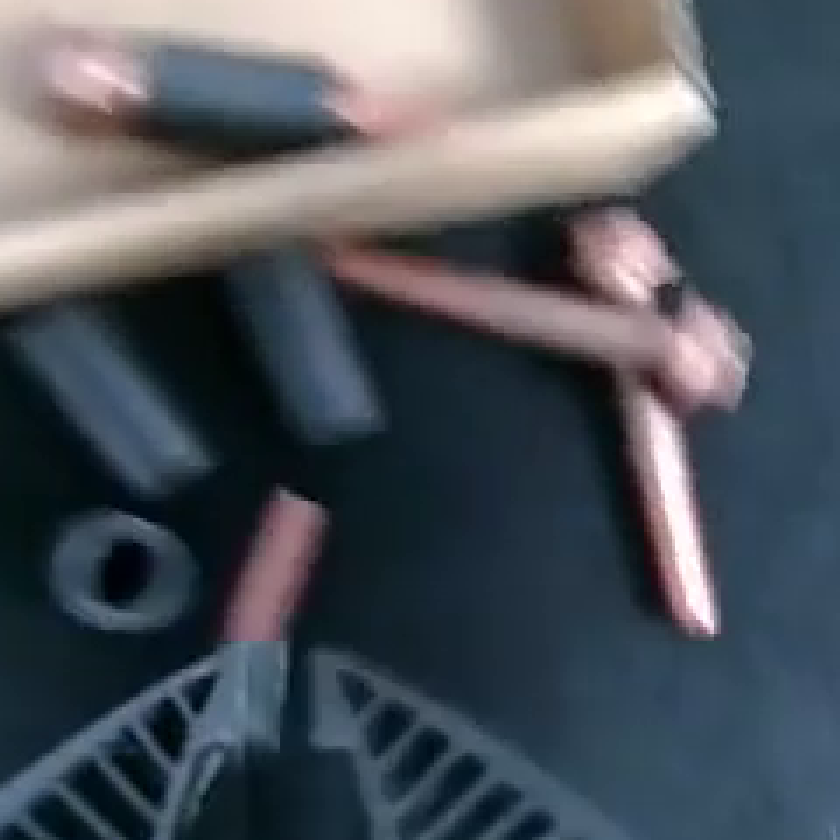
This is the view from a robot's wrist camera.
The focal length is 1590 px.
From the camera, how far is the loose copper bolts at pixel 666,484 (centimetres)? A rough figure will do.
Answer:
29 cm, roughly.
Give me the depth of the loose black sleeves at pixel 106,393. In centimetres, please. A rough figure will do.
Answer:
26 cm from the camera.
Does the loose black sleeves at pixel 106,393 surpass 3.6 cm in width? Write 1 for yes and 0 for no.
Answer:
0
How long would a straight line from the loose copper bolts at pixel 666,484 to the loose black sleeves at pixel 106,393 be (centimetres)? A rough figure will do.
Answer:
They're about 10 cm apart.
